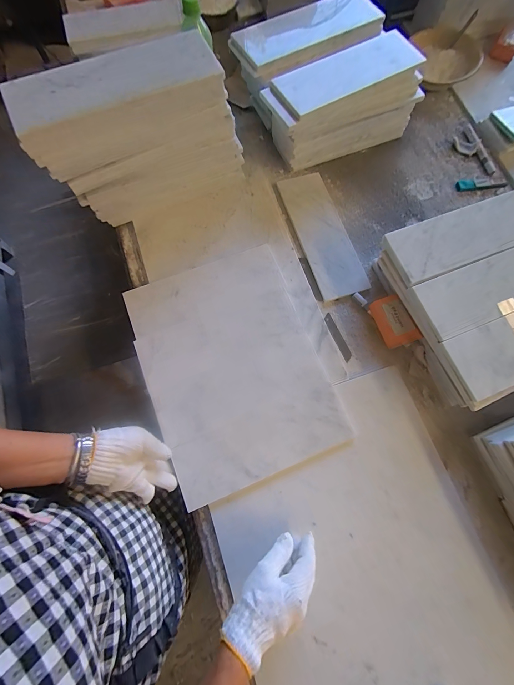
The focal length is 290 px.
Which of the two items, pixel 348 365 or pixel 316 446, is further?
pixel 348 365

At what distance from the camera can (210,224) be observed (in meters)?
0.595

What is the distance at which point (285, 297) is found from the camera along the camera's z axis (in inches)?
21.59

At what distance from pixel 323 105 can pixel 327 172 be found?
15.6 centimetres

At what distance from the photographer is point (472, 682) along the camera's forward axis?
41.9 cm

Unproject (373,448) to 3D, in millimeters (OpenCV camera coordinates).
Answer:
(198, 179, 483)

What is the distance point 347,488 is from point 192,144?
64.6cm

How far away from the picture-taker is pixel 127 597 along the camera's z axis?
12.96 inches

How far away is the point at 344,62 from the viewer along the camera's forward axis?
20.10 inches

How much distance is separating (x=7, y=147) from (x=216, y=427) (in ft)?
6.808

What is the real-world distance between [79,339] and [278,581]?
620 millimetres

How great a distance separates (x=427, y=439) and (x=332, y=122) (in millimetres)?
597

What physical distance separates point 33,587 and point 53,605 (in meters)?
0.018

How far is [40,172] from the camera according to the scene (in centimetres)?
155.9

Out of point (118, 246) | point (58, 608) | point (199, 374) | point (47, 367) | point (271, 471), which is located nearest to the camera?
point (58, 608)

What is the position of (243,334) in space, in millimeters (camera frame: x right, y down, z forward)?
(-25, -14, 538)

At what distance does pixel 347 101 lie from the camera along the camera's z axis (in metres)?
0.503

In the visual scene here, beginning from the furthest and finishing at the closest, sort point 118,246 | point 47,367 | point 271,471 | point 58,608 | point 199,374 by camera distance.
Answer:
1. point 118,246
2. point 47,367
3. point 199,374
4. point 271,471
5. point 58,608

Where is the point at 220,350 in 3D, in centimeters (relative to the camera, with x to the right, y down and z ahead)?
(-6.8, 1.4, 53.4)

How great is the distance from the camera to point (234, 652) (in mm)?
319

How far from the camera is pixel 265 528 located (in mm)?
466

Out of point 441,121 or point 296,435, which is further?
point 441,121

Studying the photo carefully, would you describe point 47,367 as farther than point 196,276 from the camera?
Yes
